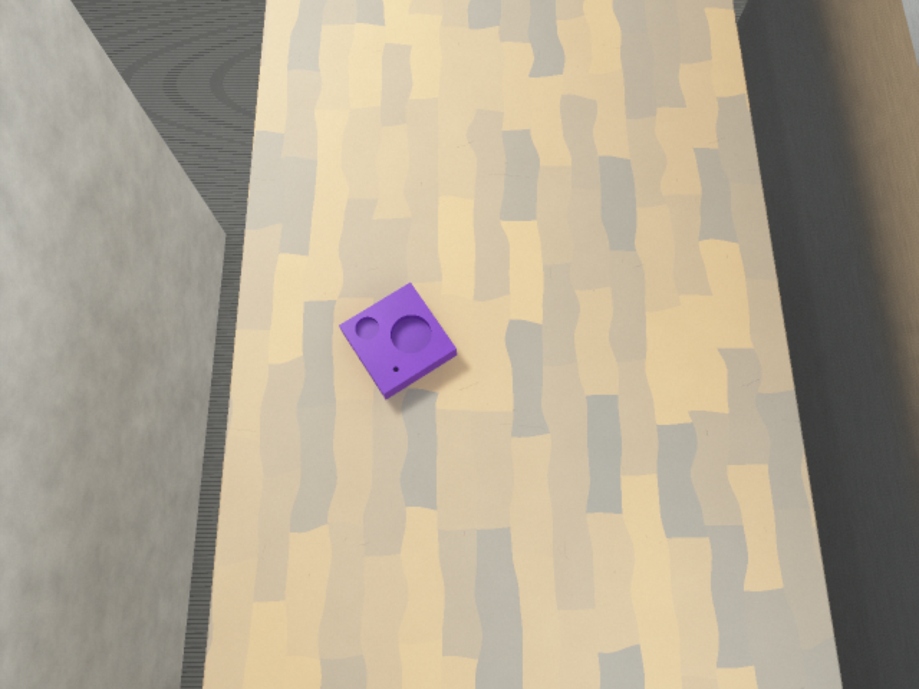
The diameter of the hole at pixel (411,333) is 5 centimetres.
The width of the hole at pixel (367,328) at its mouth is 3 centimetres.
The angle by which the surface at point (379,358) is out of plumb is 90°.
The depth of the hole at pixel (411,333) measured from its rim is 1 centimetre.
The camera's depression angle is 71°.
